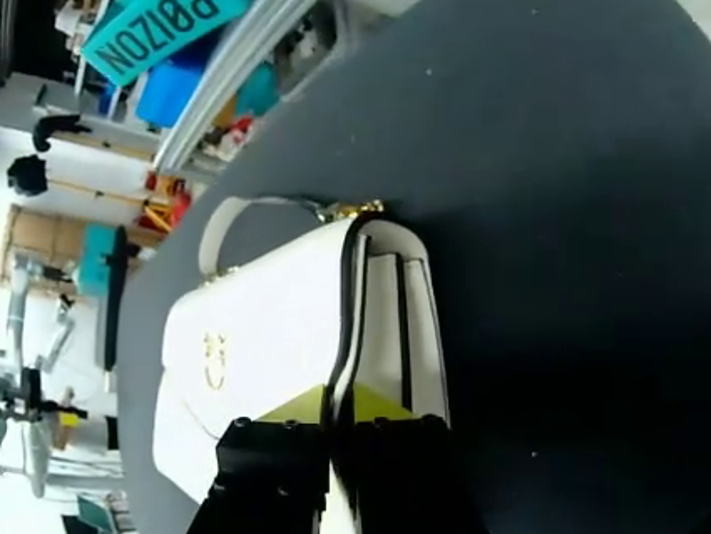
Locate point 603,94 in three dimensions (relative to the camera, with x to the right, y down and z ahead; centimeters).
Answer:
(9.0, -6.0, 9.3)

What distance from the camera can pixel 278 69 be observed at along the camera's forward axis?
3.715 feet

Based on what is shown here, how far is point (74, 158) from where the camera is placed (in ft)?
8.57

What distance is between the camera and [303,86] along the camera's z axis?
0.97m

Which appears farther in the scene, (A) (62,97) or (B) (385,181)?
(A) (62,97)

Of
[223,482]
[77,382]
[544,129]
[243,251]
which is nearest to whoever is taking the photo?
[223,482]

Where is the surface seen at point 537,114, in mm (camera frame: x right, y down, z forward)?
(71, -57, 114)

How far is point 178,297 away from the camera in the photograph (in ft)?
1.32

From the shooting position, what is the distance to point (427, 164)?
152 mm

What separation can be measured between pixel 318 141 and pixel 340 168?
3.7 centimetres

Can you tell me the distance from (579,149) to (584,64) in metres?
0.04

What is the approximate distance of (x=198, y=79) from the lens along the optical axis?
0.63 metres

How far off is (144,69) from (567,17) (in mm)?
755

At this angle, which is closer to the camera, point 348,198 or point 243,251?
point 348,198

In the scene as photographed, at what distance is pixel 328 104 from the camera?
0.721 ft

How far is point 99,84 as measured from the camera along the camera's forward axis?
2.67 meters

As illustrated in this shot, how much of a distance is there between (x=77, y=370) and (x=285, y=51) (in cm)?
269.4
